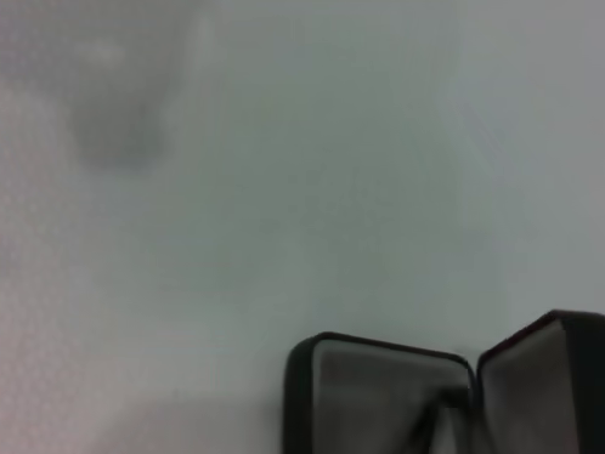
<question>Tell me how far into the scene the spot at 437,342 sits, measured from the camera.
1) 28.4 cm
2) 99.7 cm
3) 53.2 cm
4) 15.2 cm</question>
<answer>1</answer>
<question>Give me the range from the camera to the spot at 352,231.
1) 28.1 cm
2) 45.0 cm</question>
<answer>1</answer>
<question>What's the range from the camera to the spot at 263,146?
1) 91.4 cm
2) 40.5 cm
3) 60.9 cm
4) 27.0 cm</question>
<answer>4</answer>
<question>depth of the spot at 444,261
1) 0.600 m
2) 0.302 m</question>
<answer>2</answer>
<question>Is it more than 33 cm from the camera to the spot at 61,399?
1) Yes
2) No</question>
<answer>2</answer>
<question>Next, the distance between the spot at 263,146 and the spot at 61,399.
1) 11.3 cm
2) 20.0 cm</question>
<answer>1</answer>
